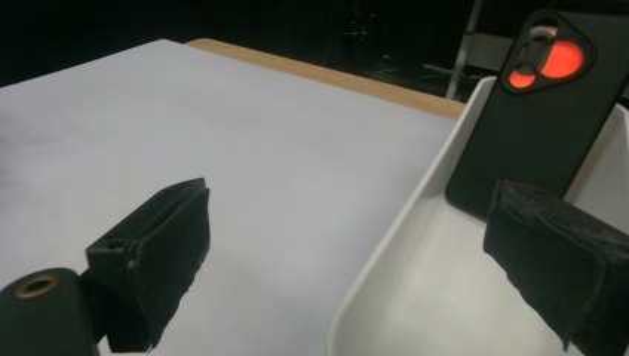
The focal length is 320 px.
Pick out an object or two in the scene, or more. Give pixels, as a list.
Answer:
- tray [414,245]

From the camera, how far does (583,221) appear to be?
0.228 ft

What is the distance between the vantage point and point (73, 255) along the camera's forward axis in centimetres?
23.8

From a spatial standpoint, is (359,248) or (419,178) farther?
(419,178)

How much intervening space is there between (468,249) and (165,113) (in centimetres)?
36.8

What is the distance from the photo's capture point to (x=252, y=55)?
2.031ft

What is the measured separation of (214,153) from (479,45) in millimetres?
1580

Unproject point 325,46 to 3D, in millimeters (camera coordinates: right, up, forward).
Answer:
(58, 632, 1558)

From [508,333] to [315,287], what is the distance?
0.123m

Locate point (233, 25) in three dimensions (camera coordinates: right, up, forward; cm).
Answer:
(-38.4, 72.6, 154.1)

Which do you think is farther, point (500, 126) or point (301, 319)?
point (500, 126)

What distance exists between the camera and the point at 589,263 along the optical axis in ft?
0.202

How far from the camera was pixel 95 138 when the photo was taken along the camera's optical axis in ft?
1.172

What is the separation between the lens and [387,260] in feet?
0.487

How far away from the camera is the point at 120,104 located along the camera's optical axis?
41.8 cm

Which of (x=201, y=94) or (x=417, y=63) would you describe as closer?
(x=201, y=94)

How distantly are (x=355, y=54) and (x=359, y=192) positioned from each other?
1709 mm

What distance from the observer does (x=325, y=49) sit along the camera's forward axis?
61.62 inches
